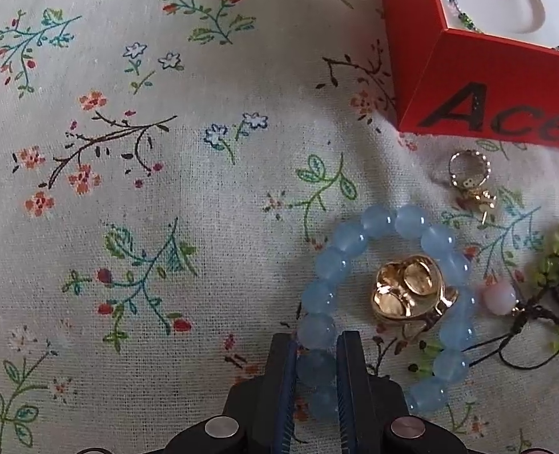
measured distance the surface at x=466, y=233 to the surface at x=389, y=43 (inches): 3.5
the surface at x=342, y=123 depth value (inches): 6.0
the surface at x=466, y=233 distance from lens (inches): 5.6
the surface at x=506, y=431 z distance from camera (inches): 4.5
